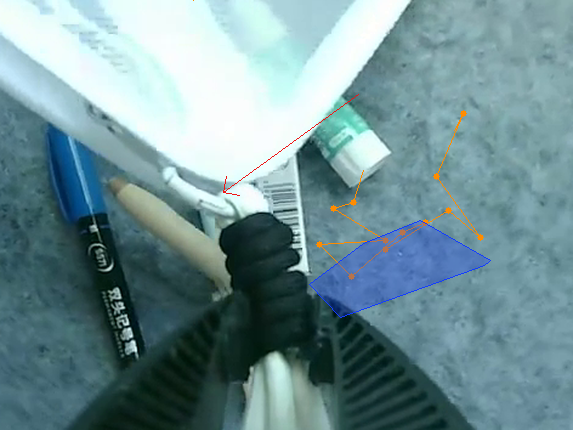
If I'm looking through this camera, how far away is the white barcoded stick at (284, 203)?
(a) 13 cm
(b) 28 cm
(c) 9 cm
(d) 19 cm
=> d
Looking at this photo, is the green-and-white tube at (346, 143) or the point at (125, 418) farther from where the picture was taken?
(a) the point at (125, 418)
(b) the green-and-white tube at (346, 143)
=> b
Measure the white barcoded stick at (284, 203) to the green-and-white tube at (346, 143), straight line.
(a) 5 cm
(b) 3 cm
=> b
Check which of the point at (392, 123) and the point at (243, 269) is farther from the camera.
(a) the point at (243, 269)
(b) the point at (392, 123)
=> b
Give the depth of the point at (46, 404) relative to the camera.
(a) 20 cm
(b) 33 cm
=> a
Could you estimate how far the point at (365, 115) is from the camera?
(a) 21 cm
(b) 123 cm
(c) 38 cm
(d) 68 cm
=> a
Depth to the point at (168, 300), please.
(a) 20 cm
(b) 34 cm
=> a
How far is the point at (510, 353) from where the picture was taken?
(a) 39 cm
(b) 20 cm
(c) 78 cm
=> b
